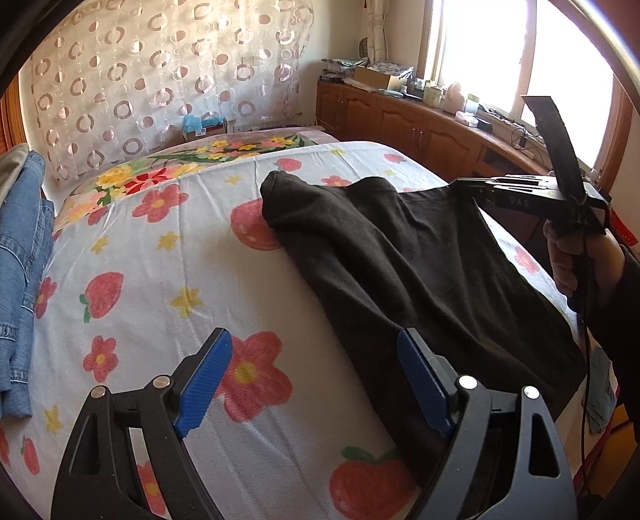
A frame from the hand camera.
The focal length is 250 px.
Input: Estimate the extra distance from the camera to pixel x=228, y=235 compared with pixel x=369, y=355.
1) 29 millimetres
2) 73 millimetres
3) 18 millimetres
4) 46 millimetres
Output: 2
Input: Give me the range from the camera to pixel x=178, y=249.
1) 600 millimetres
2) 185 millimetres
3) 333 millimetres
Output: 2
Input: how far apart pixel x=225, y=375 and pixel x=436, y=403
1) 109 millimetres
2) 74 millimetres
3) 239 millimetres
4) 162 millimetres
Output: 1
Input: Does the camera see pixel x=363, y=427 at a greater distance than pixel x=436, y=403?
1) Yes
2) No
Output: 1
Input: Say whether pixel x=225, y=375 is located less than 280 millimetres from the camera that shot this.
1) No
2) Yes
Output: 2
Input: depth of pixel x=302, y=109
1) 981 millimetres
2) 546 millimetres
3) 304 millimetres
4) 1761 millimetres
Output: 4
